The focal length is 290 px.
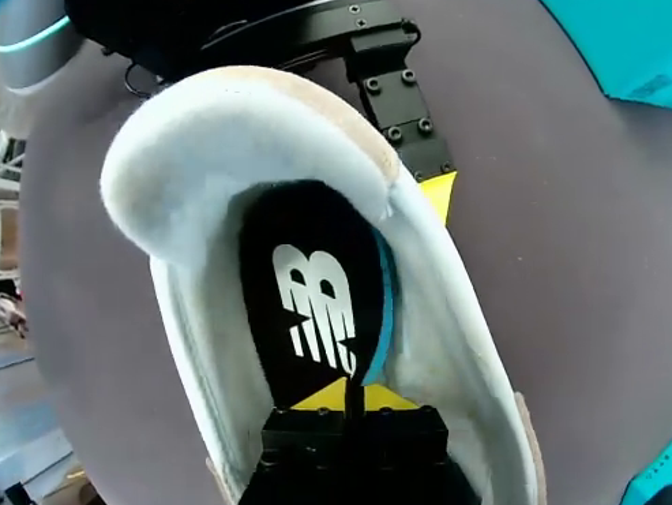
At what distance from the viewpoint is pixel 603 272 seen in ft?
0.422

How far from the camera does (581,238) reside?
0.132 meters

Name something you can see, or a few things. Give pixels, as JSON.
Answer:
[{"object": "black insole", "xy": [311, 294]}]

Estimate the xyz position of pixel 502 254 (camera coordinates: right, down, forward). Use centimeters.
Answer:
(9.0, 0.0, 13.8)

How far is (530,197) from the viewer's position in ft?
0.449

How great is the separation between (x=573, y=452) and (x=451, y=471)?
192mm

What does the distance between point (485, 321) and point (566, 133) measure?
14.0cm

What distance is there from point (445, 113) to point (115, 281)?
0.245 metres

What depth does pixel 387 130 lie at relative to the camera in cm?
9.2

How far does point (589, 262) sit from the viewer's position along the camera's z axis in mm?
130

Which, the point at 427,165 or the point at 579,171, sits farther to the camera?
the point at 579,171

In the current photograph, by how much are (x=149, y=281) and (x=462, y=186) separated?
19.9 centimetres

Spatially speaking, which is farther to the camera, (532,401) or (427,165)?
(532,401)

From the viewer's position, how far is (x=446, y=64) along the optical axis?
0.145 meters

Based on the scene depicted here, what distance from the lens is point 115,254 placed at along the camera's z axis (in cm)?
16.5

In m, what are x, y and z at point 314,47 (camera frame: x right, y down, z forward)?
(-0.009, -0.071, 0.080)

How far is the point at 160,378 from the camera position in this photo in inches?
6.19
